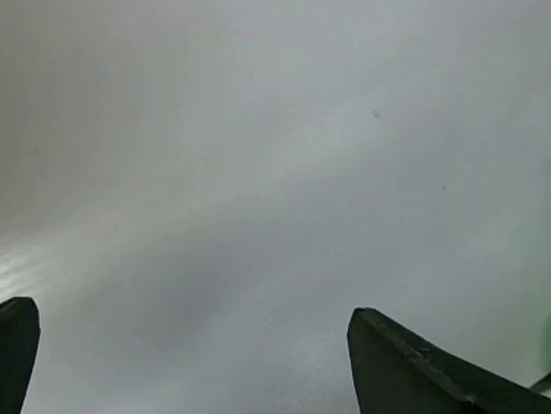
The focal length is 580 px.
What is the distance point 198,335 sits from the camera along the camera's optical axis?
298 millimetres

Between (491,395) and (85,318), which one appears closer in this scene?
(491,395)

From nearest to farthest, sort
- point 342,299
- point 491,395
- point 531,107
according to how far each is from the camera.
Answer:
1. point 491,395
2. point 342,299
3. point 531,107

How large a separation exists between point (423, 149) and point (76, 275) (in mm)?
218

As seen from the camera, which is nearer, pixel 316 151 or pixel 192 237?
pixel 192 237

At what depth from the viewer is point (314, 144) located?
0.339m

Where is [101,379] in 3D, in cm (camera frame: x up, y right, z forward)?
(-8.7, -8.8, 27.7)

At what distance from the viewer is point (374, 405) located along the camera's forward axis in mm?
126

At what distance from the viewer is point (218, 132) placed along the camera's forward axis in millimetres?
319

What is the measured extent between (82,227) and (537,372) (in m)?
0.291

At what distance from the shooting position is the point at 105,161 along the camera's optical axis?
0.294 metres

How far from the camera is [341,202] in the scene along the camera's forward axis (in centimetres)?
33.9

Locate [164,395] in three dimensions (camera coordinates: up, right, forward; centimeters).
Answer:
(-9.7, -5.7, 28.7)

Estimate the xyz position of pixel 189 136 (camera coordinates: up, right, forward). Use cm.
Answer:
(3.8, -4.7, 31.2)

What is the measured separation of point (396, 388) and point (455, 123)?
29.1 centimetres

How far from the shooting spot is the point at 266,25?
33.8 cm

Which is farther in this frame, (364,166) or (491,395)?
(364,166)

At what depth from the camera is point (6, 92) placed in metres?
0.281

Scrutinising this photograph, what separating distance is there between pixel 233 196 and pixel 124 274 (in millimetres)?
72

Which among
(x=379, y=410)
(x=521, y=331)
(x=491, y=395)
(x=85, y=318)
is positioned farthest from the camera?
(x=521, y=331)

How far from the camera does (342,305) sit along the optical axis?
33.0cm

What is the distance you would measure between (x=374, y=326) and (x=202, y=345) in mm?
186

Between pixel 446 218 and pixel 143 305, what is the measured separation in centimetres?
19.1
